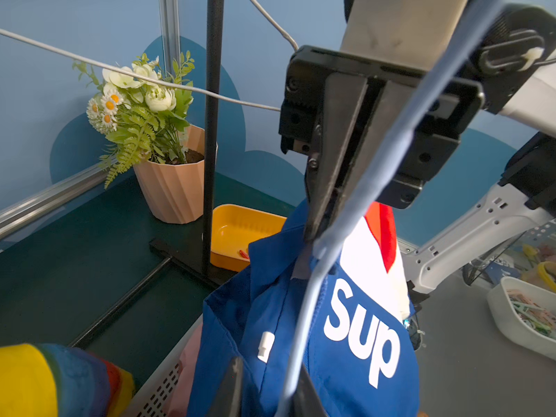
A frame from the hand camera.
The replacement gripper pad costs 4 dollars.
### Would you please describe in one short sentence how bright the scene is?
The scene is well lit, with most things easy to see.

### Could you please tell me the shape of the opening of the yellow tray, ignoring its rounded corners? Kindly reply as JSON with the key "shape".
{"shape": "rectangle"}

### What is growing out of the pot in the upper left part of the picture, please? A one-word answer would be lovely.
Flowers

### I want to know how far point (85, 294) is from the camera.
roughly 40.8 cm

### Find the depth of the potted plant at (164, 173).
roughly 47.1 cm

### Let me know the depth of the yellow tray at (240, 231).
roughly 61.5 cm

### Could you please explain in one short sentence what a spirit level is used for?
A spirit level is used to check whether a surface is perfectly horizontal or vertical.

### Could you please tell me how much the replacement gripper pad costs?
4 dollars

